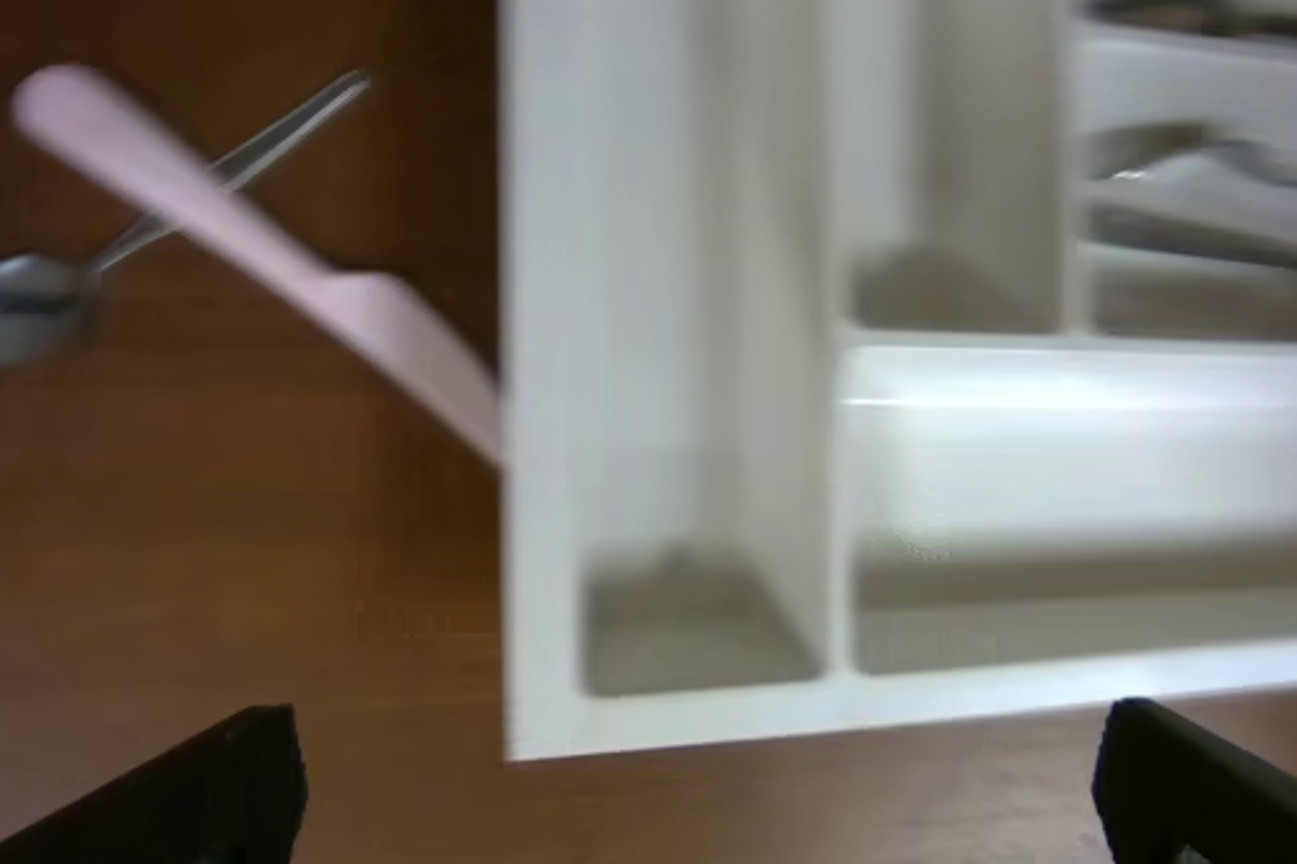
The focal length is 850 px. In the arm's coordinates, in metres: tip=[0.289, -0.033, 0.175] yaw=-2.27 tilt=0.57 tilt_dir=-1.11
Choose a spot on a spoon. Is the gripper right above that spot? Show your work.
Spoon: at (14, 307)
Where the gripper would land: (577, 605)
Offset right in the image ~ -0.157 m
Offset up in the image ~ 0.082 m
Image right, in the arm's axes = (cos(yaw), sin(yaw)) = (cos(-2.27), sin(-2.27)) = (-0.644, -0.765)
Image up, in the arm's axes = (-sin(yaw), cos(yaw)) = (0.765, -0.644)
Move = offset right * image right + offset up * image up = -0.157 * (-0.644, -0.765) + 0.082 * (0.765, -0.644) = (0.164, 0.067) m
Goal = tip + move = (0.289, -0.033) + (0.164, 0.067) = (0.453, 0.034) m
Distance to move = sqrt(0.164**2 + 0.067**2) = 0.177 m
Lined up (within 0.02 m)? 0.177 >= 0.02, so no
